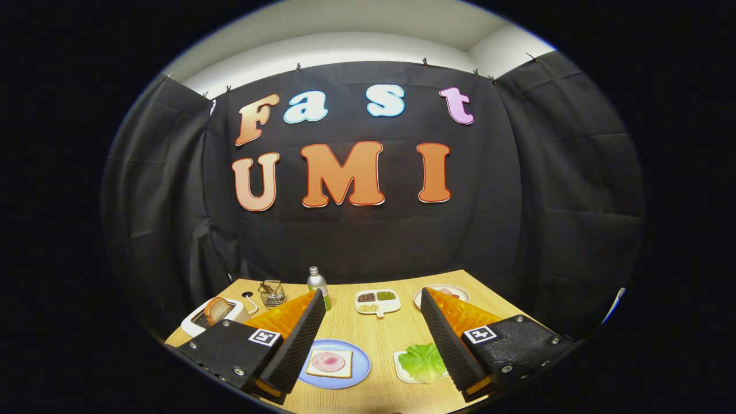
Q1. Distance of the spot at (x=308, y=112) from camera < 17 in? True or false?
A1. False

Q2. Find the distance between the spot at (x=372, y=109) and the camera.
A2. ~29.1 in

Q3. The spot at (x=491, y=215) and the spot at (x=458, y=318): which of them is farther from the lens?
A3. The spot at (x=491, y=215)

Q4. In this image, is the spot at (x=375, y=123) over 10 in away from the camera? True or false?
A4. True

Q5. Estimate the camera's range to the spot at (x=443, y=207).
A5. ~32.3 in

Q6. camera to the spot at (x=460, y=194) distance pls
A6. ~31.9 in

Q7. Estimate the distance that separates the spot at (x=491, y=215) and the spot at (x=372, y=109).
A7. ~32.3 in

